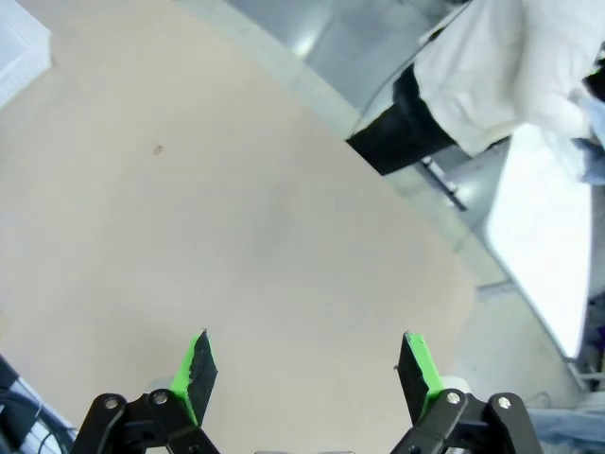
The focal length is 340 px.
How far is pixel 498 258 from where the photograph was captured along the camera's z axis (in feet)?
2.416

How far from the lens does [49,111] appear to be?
377 millimetres

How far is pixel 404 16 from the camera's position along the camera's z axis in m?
2.326

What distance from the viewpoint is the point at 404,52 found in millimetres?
2150

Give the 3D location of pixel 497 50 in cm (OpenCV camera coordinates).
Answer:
(40.4, -39.3, 55.7)

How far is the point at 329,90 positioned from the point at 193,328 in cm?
162.6

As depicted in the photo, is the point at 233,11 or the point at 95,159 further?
the point at 233,11

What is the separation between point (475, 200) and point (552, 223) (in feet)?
3.922

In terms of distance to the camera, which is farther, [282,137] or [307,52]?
[307,52]

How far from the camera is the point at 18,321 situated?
0.308 metres

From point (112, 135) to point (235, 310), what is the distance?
0.977 ft

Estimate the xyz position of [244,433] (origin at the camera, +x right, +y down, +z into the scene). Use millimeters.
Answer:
(-77, 253, 393)

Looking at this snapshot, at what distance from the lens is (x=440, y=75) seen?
28.03 inches

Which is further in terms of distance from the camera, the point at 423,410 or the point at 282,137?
the point at 282,137

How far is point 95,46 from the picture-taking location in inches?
16.73

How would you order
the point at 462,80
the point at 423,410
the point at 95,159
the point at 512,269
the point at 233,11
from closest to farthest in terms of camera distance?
the point at 423,410 → the point at 95,159 → the point at 462,80 → the point at 512,269 → the point at 233,11

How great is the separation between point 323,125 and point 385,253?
0.785 feet

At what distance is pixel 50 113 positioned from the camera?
14.85 inches

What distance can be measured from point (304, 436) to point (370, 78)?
1973mm

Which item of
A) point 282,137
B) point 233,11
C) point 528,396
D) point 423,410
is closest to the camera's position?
point 423,410

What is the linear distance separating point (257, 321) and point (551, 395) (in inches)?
112.89

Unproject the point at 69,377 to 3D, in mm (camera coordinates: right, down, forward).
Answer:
(-284, 168, 322)

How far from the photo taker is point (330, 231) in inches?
20.33
